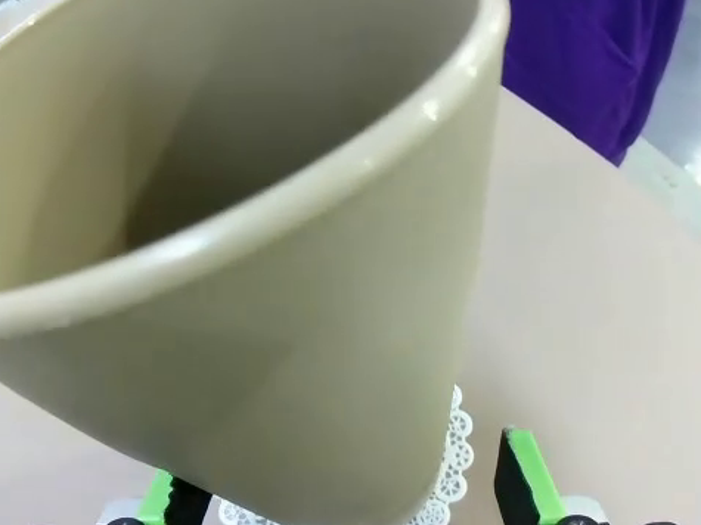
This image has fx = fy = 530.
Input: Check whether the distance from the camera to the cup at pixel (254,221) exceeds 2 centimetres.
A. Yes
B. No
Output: A
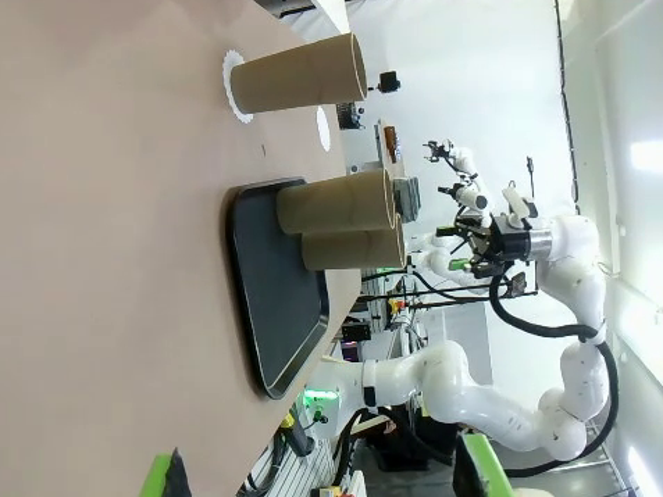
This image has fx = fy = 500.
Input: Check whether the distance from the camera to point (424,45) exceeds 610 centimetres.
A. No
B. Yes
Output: A
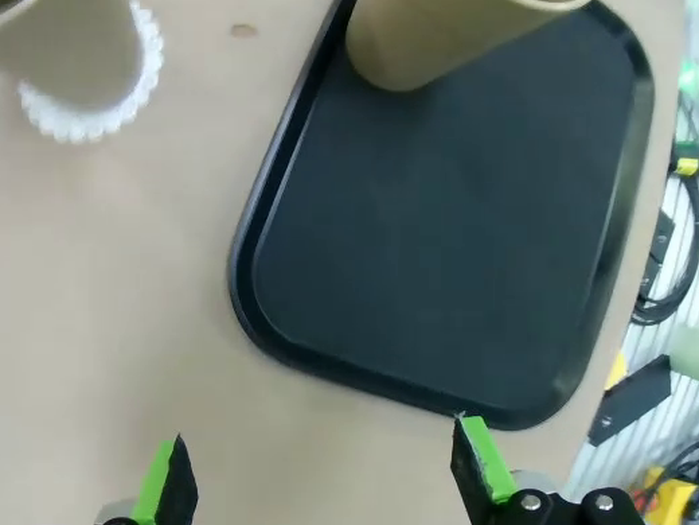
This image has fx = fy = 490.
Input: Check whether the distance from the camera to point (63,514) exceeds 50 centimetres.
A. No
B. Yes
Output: A
